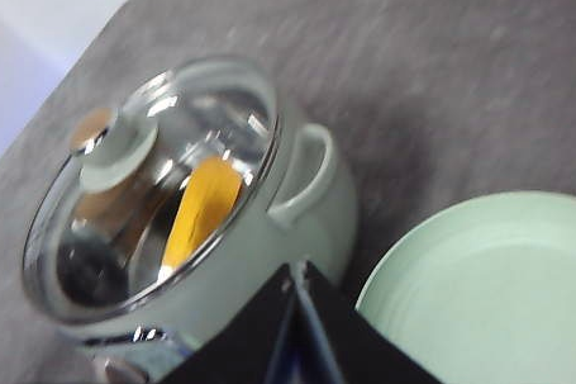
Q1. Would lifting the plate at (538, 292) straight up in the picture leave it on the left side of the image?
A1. No.

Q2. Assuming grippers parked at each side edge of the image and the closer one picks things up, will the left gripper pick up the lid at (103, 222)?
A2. Yes.

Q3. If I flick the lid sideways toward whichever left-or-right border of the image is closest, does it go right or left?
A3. Left.

